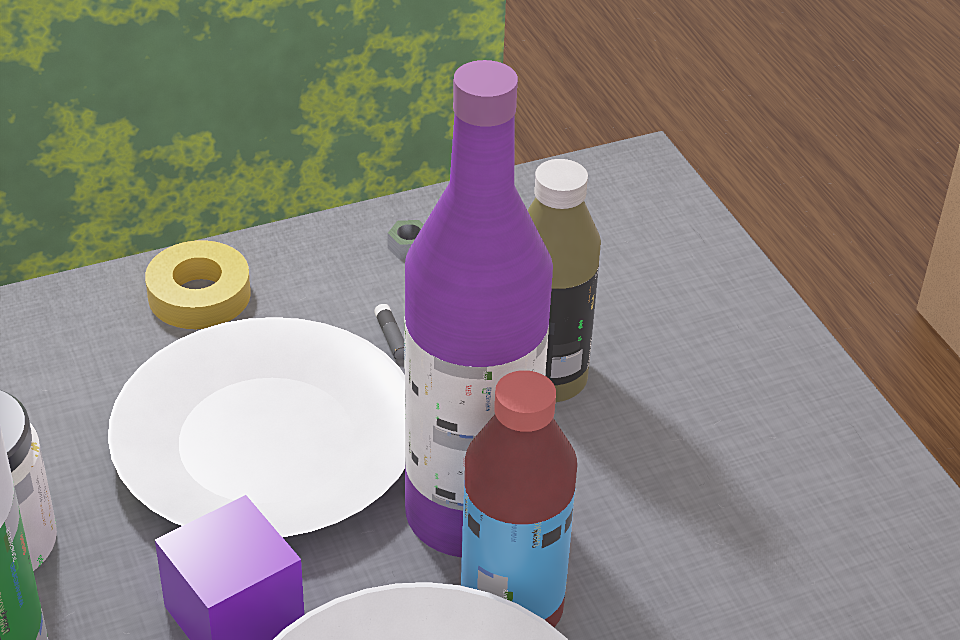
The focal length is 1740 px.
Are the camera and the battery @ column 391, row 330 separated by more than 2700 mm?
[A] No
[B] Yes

A

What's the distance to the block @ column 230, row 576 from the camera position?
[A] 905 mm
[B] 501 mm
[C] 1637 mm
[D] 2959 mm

A

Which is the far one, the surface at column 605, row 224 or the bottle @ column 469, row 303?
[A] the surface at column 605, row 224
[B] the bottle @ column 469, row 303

A

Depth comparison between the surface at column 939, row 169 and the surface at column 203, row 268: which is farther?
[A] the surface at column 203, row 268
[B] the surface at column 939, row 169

B

